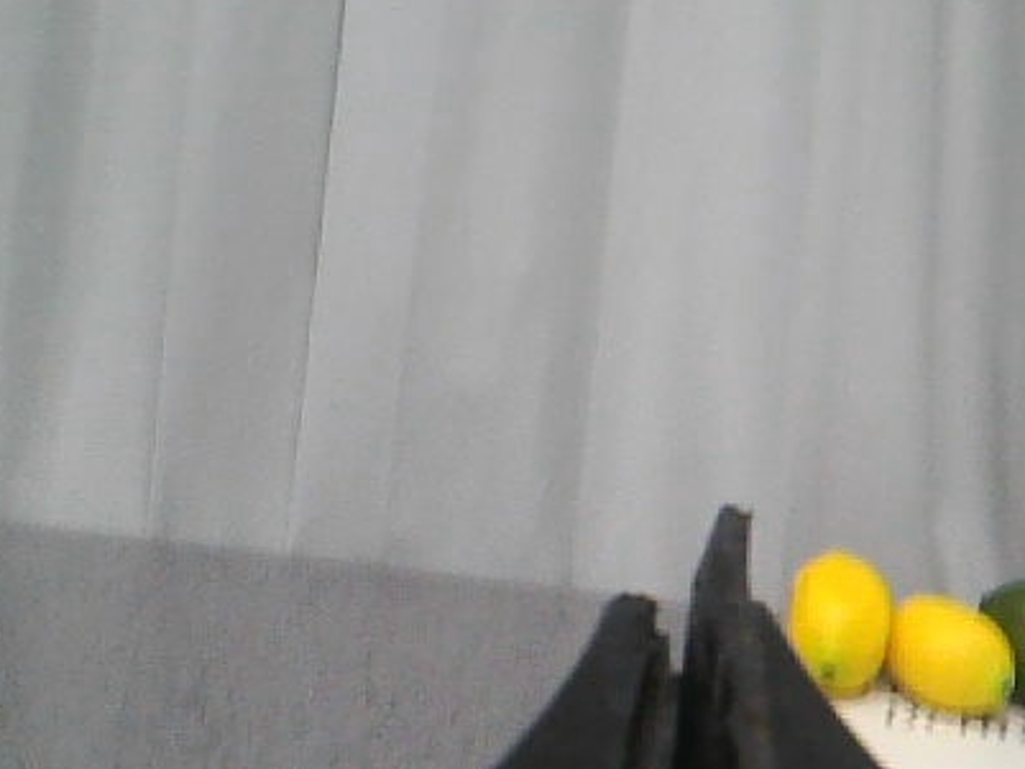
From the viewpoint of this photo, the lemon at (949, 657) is 67.3 centimeters away.
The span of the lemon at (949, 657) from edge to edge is 6.6 centimeters.
